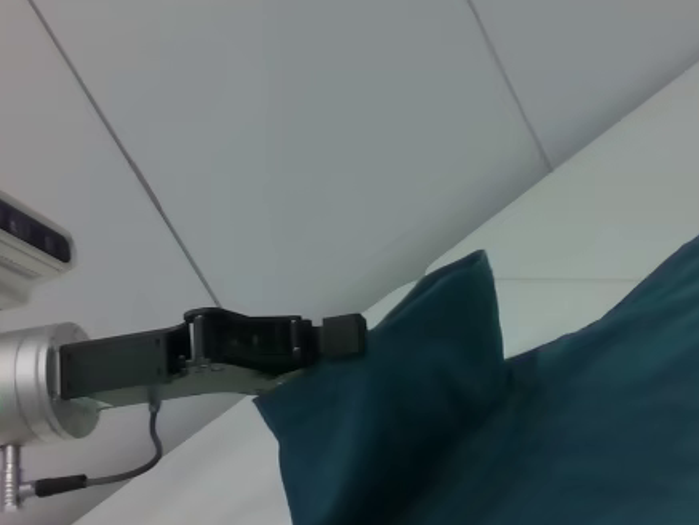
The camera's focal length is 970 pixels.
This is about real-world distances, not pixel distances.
Now find how far point (91, 383) is from point (690, 482). Roughly is fine. Answer in a sentence.
Going straight from point (690, 482) to point (91, 383) covers 28 centimeters.

What is the distance between point (272, 32) and point (146, 143), measured point to point? Roughly is fine. Answer in a sentence.
The distance from point (272, 32) to point (146, 143) is 16 centimeters.

Which is the more faraway one, point (91, 383) or point (272, 32)? Answer in a sentence.
Checking point (91, 383) against point (272, 32), the farther from the camera turns out to be point (272, 32).

Please report the distance between the lens and point (146, 143). Roughly is fine. Answer in a sentence.
The estimated depth of point (146, 143) from the camera is 86 centimeters.

Estimate the camera's range to point (480, 101). Roughly is fine. Answer in a sentence.
Seen from the camera, point (480, 101) lies at a depth of 100 centimeters.

Determine whether point (690, 482) or point (173, 477) is closer to the camera. Answer in a sentence.
In this photo, of point (690, 482) and point (173, 477), the one closer to the camera is point (690, 482).

Estimate how far from the lens point (677, 200) is. Roughly is fine. Answer in a sentence.
The z-distance from the camera to point (677, 200) is 75 centimeters.

How much distance lies between point (480, 101) and point (173, 477), point to point? Roughly is fine. Answer in a sentence.
The 3D distance between point (480, 101) and point (173, 477) comes to 49 centimeters.

